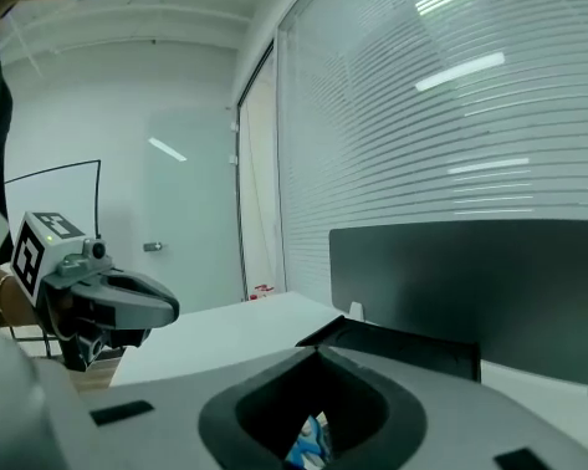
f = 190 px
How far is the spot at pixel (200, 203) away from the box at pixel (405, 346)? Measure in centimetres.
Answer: Roughly 178.9 cm.
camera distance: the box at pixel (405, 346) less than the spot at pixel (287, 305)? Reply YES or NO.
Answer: YES
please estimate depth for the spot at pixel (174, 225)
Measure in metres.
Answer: Approximately 1.553 m.
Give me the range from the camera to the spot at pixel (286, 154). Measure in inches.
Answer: Maybe 32.4 in.
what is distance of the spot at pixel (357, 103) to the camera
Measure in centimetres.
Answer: I'd say 46.7 cm.
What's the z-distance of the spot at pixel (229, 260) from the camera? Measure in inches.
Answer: It's 67.4 in away.
